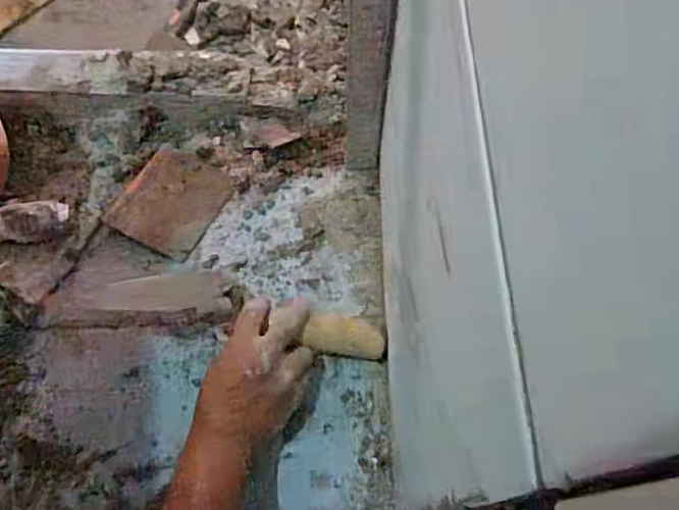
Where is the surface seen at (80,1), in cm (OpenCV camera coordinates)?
(-39.8, -38.8, 91.1)

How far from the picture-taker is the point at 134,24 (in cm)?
89.8

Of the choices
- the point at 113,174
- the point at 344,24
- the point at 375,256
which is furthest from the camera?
the point at 344,24

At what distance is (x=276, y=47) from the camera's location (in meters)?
0.856

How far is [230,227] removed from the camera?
651mm

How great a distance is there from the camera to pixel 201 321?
23.72 inches

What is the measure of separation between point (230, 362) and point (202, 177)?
25.7 centimetres

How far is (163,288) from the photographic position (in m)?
0.623

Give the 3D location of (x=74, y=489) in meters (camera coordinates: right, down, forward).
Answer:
(-0.239, 0.211, 0.537)

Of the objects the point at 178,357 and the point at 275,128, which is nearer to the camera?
the point at 178,357

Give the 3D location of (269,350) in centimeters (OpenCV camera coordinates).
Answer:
(-6.0, 8.2, 51.0)

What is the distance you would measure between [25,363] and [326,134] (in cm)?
40.2

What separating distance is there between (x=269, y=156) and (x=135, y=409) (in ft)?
1.011

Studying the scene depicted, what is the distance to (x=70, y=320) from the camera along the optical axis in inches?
24.02

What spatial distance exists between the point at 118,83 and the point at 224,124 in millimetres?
126

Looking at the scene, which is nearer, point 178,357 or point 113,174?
point 178,357

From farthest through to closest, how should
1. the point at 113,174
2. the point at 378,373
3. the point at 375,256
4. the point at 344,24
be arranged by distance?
the point at 344,24 → the point at 113,174 → the point at 375,256 → the point at 378,373

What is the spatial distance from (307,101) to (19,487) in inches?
19.29

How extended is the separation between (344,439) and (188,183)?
1.095 ft

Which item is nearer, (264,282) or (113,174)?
(264,282)

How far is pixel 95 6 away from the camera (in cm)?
91.2

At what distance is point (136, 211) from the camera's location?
657 mm

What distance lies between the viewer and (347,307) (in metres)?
0.602
